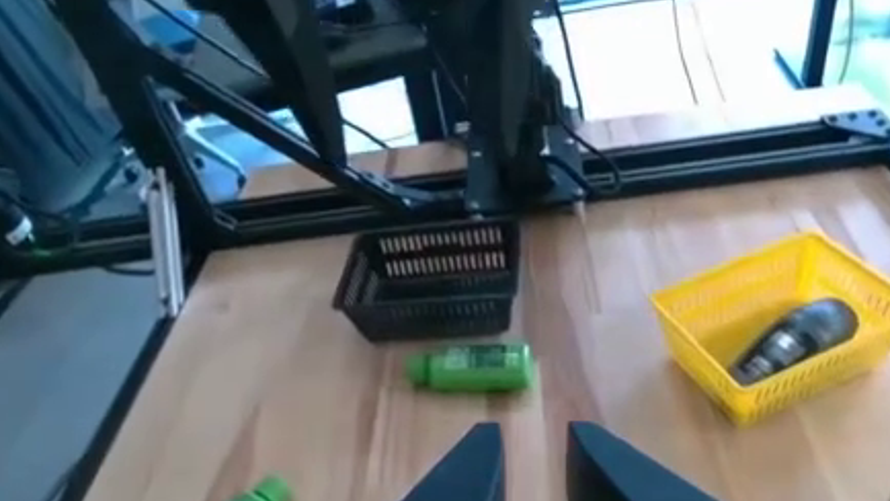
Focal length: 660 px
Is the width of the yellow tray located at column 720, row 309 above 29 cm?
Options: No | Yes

No

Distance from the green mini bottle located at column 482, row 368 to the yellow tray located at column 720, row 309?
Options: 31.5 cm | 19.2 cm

19.2 cm

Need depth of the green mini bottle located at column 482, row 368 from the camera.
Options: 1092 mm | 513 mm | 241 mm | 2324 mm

513 mm

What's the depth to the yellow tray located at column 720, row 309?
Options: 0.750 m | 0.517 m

0.517 m

